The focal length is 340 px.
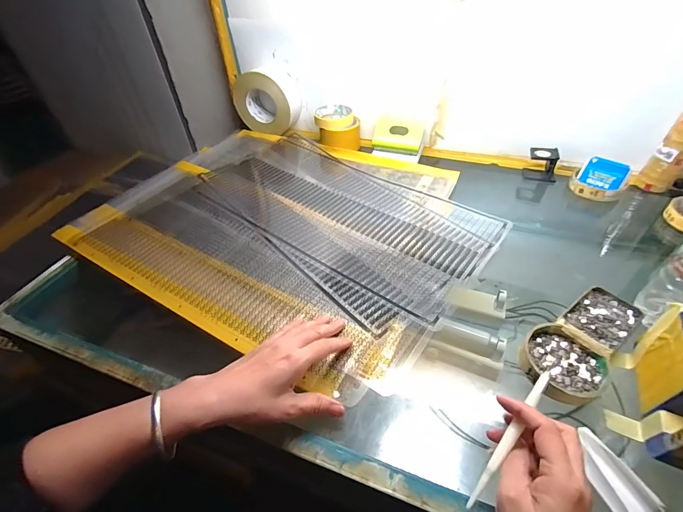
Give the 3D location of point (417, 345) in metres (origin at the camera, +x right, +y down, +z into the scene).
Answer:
(0.087, 0.102, 0.385)

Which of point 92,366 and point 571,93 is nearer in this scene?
point 92,366

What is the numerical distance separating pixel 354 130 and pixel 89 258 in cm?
54.2

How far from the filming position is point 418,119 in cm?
68.5

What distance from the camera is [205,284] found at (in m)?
0.47

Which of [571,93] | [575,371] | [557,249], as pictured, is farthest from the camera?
[557,249]

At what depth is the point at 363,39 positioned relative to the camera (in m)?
0.72

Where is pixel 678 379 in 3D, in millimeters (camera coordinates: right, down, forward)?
(299, 109, 302)

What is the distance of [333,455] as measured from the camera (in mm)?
326

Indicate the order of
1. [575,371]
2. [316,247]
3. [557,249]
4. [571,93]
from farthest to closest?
1. [557,249]
2. [571,93]
3. [316,247]
4. [575,371]

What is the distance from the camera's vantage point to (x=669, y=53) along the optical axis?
1.845 feet

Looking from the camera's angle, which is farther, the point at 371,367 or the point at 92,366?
the point at 92,366

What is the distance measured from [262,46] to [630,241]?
87.4cm

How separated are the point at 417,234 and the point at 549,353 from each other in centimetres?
23.4

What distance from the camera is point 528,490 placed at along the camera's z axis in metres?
0.25

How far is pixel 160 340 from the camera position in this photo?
0.60 meters

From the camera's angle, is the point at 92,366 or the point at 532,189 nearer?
the point at 92,366

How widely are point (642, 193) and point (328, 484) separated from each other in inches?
29.95

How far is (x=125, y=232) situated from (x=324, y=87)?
1.682ft

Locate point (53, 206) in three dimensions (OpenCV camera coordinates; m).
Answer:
(-0.863, -0.149, 1.018)

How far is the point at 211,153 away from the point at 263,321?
48.9 centimetres

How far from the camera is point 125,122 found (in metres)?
1.20

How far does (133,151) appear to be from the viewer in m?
1.24
